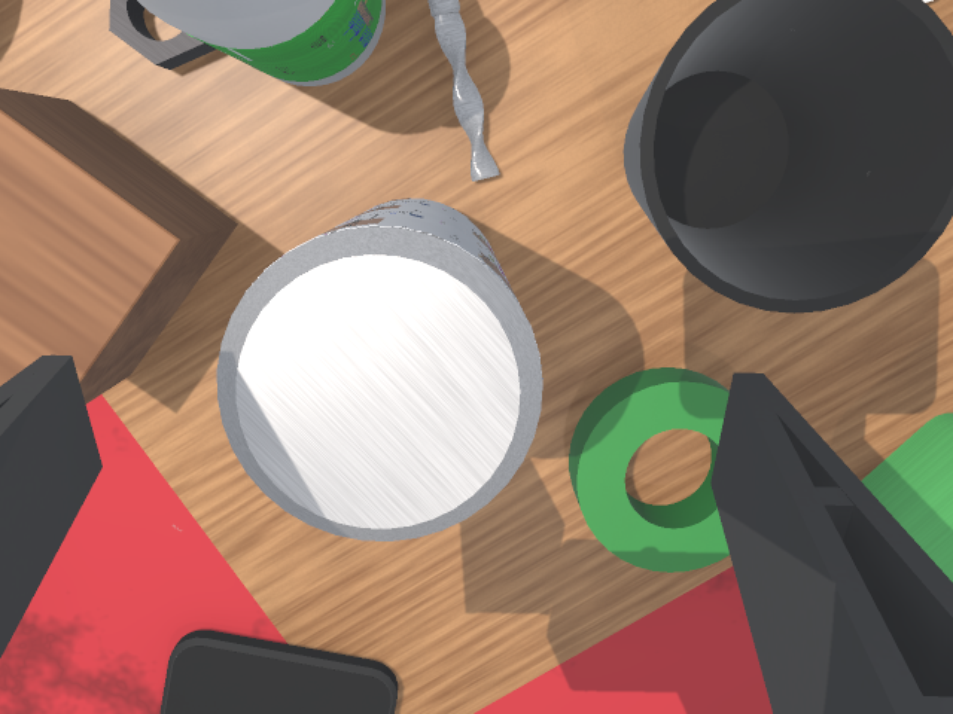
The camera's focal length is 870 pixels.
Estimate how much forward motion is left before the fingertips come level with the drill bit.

167 mm

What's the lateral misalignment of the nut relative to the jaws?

87 mm to the left

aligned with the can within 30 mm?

Yes

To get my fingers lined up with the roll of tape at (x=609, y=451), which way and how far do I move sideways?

46 mm to the right

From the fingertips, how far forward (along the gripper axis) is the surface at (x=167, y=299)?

126 mm

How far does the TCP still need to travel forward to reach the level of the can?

28 mm

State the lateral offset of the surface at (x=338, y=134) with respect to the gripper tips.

36 mm to the left

